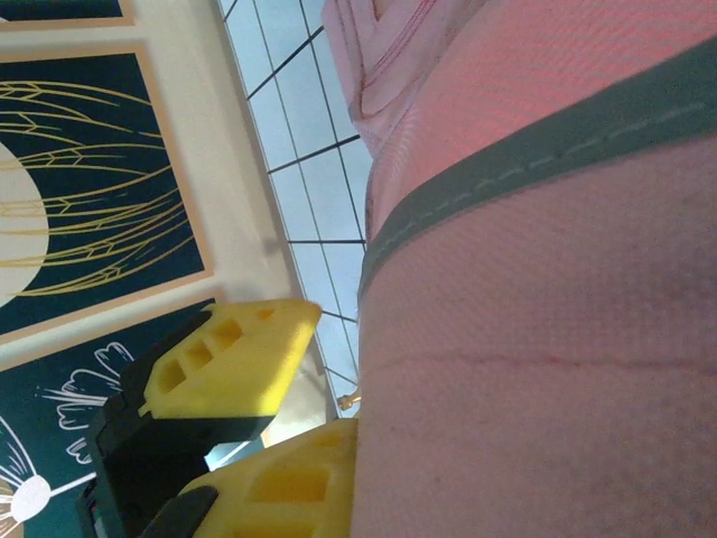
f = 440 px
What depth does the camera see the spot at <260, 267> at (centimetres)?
Approximately 69.2 cm.

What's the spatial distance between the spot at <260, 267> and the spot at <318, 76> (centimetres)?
Roughly 34.0 cm.

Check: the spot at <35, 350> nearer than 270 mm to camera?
no

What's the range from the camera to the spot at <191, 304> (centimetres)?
The spot at <191, 304> sits about 64.6 cm away.

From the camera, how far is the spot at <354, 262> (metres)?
Close to 0.490 m.

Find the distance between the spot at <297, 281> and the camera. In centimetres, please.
About 66.3 cm from the camera.

